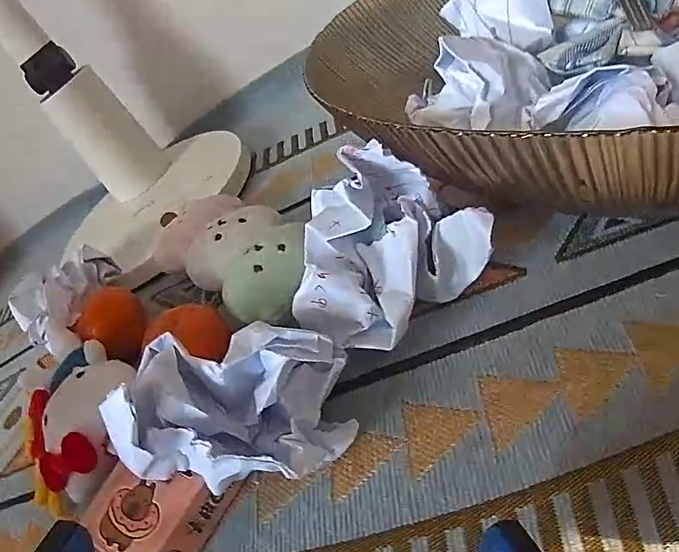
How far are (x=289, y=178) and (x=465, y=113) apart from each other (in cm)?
15.5

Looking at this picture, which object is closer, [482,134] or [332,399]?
[482,134]

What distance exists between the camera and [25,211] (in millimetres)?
449

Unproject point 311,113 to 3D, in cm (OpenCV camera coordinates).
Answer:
(-1.8, -11.7, 37.2)

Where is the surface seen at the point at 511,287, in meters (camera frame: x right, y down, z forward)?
(0.063, 0.002, 0.190)

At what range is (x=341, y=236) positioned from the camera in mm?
177

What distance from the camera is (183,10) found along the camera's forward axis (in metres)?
0.364

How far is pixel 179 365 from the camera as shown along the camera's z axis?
159mm

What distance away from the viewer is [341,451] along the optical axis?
166 mm

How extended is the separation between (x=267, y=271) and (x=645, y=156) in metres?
0.142

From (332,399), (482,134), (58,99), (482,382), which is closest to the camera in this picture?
(482,134)

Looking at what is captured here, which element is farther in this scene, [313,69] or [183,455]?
[313,69]

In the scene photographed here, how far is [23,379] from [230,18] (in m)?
0.302

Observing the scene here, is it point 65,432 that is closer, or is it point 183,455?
point 183,455

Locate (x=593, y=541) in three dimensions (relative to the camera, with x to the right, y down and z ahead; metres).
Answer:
(0.069, 0.065, 0.116)

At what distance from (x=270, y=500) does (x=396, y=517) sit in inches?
1.81

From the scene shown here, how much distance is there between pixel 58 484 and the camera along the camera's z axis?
0.180 meters

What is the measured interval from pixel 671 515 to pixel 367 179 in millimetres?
135

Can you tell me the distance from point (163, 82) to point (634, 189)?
37.0cm

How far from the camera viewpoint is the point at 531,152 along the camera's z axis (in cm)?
13.0

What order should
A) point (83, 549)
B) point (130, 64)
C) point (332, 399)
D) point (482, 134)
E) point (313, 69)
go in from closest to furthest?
point (83, 549)
point (482, 134)
point (332, 399)
point (313, 69)
point (130, 64)

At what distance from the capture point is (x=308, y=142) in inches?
13.46

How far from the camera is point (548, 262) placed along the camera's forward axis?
191mm
